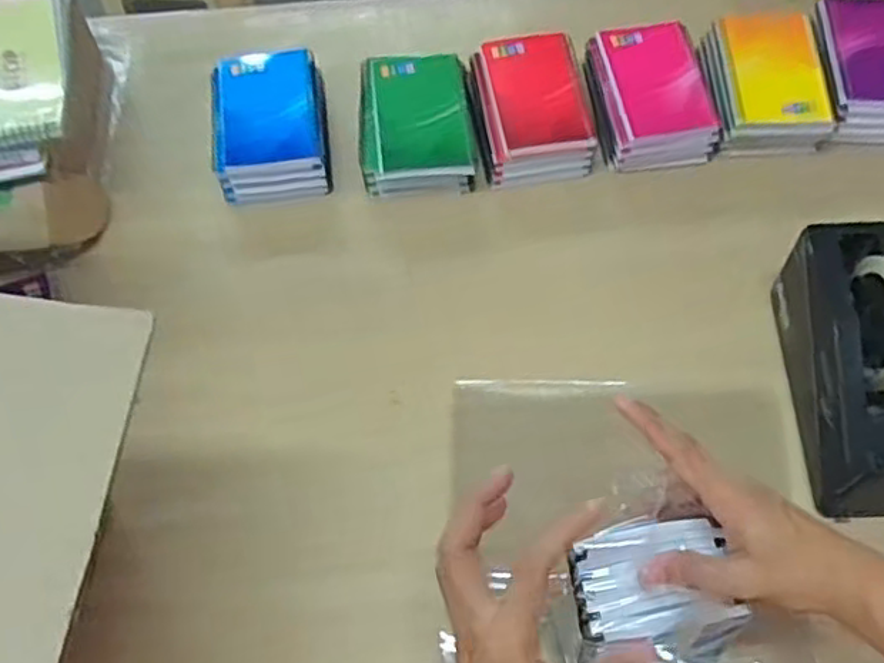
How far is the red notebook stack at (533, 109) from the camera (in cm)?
73.8
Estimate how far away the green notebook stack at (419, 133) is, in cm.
73.9
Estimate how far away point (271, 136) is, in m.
0.721
